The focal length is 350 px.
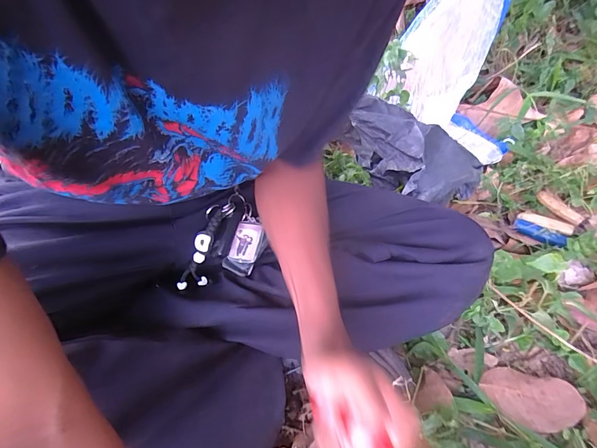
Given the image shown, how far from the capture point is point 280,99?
0.28m

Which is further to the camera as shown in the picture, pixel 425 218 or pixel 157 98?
pixel 425 218

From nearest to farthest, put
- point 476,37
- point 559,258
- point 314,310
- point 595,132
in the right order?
point 314,310, point 559,258, point 595,132, point 476,37

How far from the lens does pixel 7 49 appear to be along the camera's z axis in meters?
0.18

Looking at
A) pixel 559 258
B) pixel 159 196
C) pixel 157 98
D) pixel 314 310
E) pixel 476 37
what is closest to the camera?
pixel 157 98

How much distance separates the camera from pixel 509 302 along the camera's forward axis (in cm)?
50.4

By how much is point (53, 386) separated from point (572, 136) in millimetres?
983

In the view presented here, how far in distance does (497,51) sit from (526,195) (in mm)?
488

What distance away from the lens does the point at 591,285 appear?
21.69 inches

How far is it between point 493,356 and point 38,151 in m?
0.57

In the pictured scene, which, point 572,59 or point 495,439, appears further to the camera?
point 572,59

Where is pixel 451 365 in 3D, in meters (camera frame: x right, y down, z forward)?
(0.212, 0.196, 0.480)

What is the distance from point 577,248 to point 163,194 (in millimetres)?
617

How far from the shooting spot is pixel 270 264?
435mm

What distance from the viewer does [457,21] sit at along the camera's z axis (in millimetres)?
881

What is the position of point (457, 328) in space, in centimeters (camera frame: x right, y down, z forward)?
(24.0, 15.7, 52.4)

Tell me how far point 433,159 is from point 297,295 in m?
0.37

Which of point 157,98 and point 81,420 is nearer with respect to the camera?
point 81,420

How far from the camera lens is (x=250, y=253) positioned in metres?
0.42

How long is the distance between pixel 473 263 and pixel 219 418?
12.25 inches

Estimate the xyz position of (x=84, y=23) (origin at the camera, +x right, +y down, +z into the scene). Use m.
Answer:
(-0.113, -0.106, 0.184)

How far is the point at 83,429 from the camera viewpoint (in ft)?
0.52

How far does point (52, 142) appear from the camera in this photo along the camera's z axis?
0.23 m
